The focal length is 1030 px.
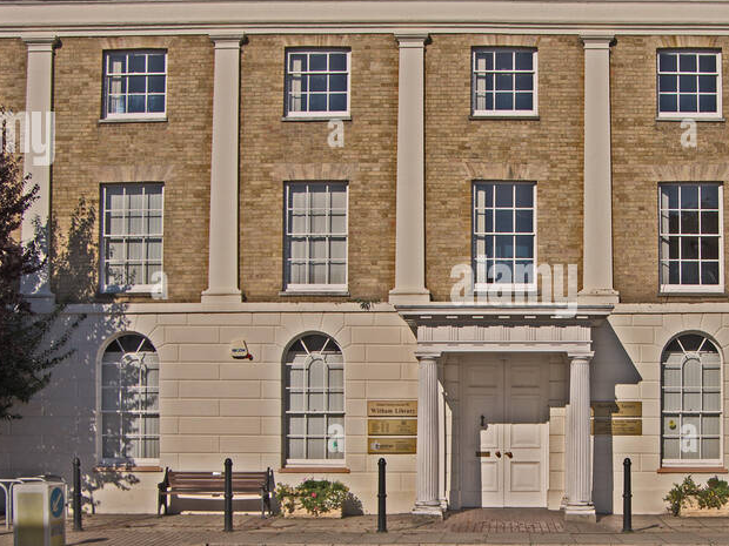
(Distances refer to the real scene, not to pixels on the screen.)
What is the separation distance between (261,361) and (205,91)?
16.9 ft

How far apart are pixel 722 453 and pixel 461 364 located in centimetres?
505

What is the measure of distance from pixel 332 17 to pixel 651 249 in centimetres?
732

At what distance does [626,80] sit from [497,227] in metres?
3.63

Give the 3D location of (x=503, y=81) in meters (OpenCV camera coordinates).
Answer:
(2.61, -3.58, 19.38)

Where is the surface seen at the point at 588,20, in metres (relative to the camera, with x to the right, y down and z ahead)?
(4.15, -4.69, 19.09)

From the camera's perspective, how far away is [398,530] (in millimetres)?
16345

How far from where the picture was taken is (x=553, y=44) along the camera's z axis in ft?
63.0

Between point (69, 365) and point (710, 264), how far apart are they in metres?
11.9

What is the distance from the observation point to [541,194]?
740 inches

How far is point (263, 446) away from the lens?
19089 millimetres

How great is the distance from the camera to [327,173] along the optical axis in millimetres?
19441

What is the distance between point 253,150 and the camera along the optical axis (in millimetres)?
19729

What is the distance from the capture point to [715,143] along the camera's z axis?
18.6 m

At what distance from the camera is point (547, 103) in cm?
1904

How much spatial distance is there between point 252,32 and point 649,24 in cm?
738

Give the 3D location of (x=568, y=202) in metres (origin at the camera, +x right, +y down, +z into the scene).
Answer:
(3.72, -1.30, 18.71)

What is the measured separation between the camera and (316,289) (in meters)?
19.2
